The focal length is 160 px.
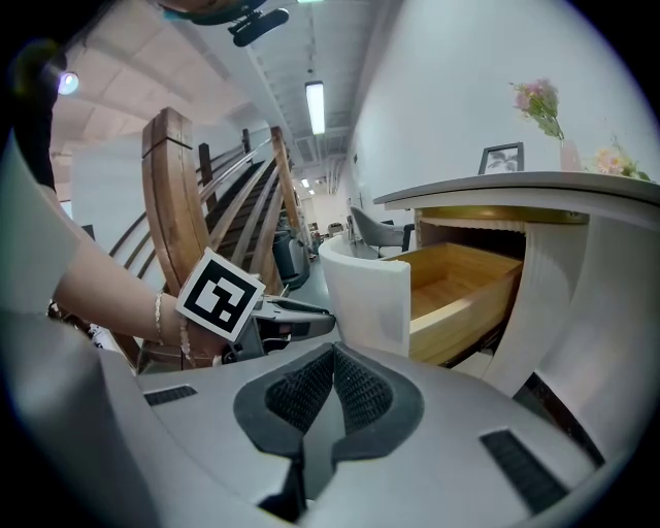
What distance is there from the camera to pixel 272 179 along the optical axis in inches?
67.18

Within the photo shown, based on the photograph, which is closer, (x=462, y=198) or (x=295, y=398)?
(x=295, y=398)

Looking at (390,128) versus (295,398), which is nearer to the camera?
(295,398)

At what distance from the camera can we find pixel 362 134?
6.862ft

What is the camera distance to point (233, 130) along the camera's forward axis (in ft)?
10.754

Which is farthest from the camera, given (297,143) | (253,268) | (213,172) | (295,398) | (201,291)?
(297,143)

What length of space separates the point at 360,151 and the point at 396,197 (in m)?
2.973

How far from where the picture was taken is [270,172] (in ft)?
6.646

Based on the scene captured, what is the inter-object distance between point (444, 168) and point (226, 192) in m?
3.872

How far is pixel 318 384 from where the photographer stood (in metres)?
0.086

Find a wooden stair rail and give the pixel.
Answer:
[182,205]

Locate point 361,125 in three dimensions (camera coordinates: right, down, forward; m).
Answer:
(0.455, -2.187, 1.993)

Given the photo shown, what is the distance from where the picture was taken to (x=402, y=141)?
1.121m

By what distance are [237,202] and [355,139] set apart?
2789mm

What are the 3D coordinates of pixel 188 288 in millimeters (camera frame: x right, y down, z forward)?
(-137, 24, 116)

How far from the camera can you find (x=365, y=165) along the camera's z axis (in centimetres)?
242.1

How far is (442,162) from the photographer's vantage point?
0.758m

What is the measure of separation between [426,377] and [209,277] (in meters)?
0.180
